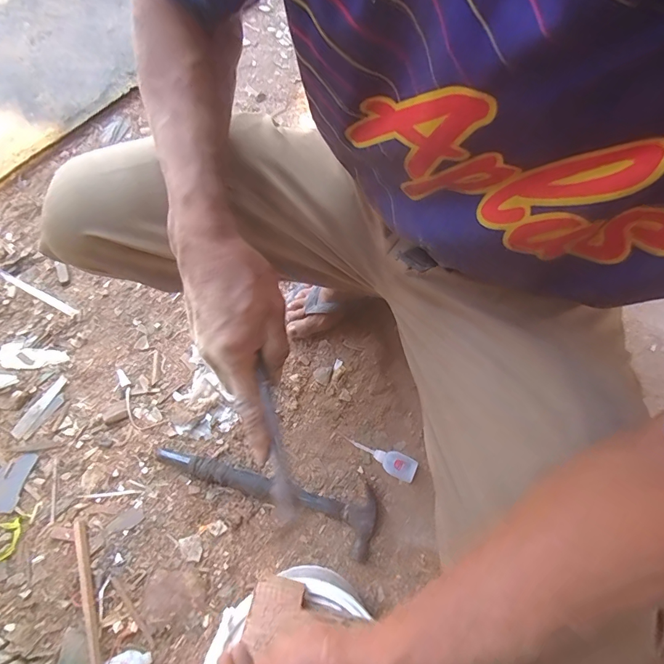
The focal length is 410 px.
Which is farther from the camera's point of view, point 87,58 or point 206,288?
point 87,58

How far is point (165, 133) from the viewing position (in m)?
0.31

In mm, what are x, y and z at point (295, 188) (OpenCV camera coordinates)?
(-37, -145, 416)

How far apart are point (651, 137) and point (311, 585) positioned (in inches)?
17.36

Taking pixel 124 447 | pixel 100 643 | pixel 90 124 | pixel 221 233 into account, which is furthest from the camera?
pixel 90 124

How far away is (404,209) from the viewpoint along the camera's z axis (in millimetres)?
317

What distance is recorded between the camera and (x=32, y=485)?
630mm

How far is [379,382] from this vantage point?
2.214ft

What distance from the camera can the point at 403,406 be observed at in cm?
66.6

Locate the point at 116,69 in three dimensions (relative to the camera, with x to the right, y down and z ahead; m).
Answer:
(-0.521, -0.635, 0.987)

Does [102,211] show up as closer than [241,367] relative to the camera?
No

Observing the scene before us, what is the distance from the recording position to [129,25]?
1076 mm

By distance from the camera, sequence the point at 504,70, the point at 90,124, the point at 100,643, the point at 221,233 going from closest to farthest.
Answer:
the point at 504,70 < the point at 221,233 < the point at 100,643 < the point at 90,124

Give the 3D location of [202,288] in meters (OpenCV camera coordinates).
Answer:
(-0.094, -0.032, 0.300)

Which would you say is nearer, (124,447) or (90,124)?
(124,447)

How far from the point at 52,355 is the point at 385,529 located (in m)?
0.62

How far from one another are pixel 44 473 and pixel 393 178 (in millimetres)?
683

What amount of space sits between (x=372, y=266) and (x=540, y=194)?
0.21 metres

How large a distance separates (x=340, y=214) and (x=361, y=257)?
51mm

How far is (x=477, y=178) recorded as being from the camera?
243mm

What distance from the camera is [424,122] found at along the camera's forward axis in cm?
21.8

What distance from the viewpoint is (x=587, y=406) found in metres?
0.32

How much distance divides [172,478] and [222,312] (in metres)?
0.45
